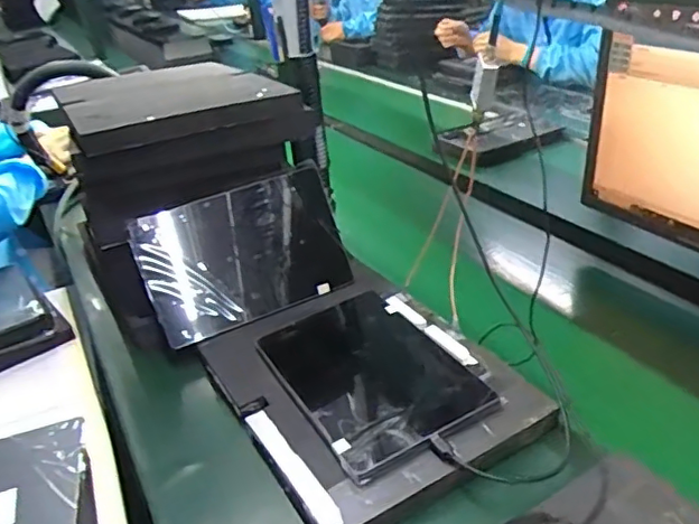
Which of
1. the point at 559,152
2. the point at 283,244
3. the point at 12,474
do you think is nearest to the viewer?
the point at 12,474

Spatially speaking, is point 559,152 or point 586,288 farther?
point 559,152

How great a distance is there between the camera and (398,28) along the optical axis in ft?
6.371

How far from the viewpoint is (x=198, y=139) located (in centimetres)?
69.4

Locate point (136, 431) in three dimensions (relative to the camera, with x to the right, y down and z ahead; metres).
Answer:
(-0.232, 0.185, 0.692)

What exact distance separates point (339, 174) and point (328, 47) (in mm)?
1331

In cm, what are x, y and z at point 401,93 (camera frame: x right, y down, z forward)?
(15.0, -48.5, 183.0)

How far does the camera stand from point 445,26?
5.982ft

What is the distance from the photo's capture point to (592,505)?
20.21 inches

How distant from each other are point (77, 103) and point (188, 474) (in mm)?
456

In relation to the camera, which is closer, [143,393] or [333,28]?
[143,393]

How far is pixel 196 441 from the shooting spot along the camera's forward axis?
680 mm

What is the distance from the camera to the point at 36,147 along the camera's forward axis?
3.500ft

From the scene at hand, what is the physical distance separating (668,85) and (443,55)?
1108mm

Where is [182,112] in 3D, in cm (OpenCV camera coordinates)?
(-18.1, -16.1, 68.7)

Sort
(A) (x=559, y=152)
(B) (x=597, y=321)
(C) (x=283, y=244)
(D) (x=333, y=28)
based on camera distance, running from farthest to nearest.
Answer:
(D) (x=333, y=28), (C) (x=283, y=244), (A) (x=559, y=152), (B) (x=597, y=321)

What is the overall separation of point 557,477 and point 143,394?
0.473 meters

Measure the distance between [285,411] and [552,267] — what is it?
0.492 metres

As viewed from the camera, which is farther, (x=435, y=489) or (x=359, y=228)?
(x=359, y=228)

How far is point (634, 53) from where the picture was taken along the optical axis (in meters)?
0.806

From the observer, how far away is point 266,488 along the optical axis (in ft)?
1.990

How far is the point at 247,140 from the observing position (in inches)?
28.84

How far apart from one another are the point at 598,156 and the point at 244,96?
0.497 metres
